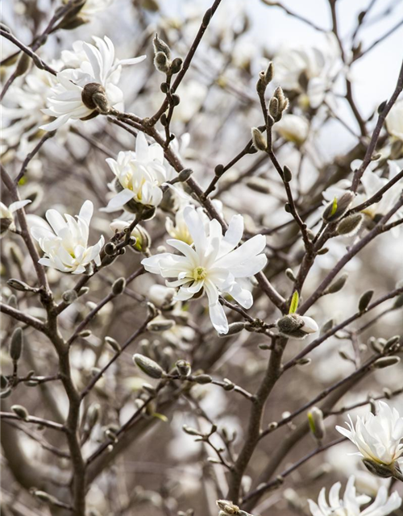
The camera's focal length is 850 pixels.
[INFO] breadth of the dried bud casing at (16,344) (cm): 1
[INFO] length of the dried bud casing at (16,344) (cm): 3
[INFO] estimated width of the star magnolia flower at (210,264) (cm): 8
